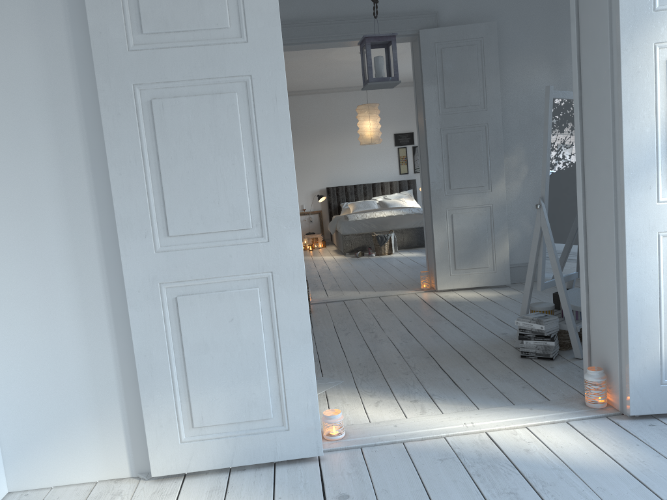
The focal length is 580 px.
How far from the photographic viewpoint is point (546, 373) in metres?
3.01

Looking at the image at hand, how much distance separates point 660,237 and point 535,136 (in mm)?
3288

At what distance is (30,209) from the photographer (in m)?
2.14

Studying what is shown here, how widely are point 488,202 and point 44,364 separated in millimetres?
4023

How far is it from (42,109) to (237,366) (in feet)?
3.87

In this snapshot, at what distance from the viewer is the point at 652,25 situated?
2.17 m

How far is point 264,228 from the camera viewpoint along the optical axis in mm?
2145

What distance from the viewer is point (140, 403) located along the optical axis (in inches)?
88.9

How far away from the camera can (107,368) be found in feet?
7.32

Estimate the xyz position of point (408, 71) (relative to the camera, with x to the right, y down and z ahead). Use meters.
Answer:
(1.24, -3.13, 9.53)

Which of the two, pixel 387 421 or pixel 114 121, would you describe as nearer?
pixel 114 121

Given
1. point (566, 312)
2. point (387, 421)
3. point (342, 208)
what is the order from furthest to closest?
point (342, 208), point (566, 312), point (387, 421)

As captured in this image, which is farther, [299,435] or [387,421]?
[387,421]

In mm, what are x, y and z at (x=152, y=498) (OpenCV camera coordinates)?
(-660, 868, 2108)

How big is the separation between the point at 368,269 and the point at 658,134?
502 centimetres

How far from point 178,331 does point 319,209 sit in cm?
875

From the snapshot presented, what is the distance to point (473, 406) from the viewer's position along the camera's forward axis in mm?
2665

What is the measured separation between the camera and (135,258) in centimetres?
212

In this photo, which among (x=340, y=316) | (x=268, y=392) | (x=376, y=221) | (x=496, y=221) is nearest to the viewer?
(x=268, y=392)

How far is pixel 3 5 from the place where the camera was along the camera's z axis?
2045mm

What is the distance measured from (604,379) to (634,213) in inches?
28.5

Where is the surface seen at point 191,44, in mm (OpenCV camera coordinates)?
(-504, -766, 2046)

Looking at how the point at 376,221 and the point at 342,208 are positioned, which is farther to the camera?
the point at 342,208
